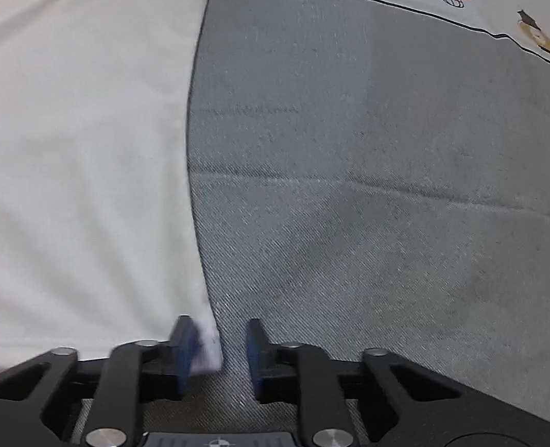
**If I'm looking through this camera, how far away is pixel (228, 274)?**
7.6 inches

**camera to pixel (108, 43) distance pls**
9.5 inches

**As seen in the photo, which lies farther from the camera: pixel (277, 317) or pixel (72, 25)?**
pixel (72, 25)

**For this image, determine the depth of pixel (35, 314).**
6.6 inches

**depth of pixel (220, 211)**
8.0 inches

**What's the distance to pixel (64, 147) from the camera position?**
8.1 inches

